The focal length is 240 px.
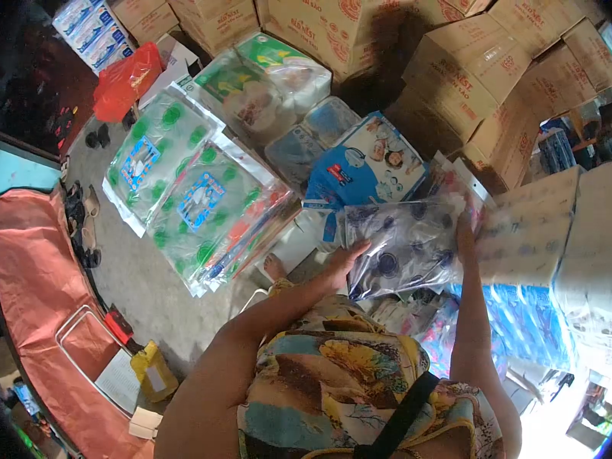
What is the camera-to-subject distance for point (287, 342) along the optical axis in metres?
0.257

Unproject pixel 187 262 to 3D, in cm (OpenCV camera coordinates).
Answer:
(-25.9, 7.2, 46.6)

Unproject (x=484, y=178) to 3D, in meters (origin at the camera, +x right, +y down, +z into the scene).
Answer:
(0.666, -0.190, 0.677)

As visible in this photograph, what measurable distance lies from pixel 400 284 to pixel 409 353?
11.02 inches

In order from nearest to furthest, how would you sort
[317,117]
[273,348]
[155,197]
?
[273,348], [155,197], [317,117]

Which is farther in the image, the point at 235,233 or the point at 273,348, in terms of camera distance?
the point at 235,233

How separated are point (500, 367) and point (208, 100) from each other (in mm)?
1482

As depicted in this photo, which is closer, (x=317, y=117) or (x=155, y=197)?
(x=155, y=197)

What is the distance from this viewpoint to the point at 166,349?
1211 mm

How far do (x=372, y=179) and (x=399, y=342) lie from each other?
0.388m

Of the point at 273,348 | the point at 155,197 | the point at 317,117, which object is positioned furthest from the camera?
the point at 317,117

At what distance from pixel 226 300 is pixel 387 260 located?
1.025 metres

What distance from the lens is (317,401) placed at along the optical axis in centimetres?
16.0

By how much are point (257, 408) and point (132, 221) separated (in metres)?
0.536

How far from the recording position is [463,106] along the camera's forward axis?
1.671 ft

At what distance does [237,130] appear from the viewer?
0.777 m

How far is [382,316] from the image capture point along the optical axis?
1108mm

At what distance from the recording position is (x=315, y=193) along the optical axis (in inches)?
22.49

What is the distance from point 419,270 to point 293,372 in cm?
41.2

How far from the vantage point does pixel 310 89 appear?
2.565 feet

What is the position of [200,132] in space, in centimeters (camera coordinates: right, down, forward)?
(-23.9, -21.7, 45.8)

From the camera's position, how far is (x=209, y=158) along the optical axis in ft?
1.665
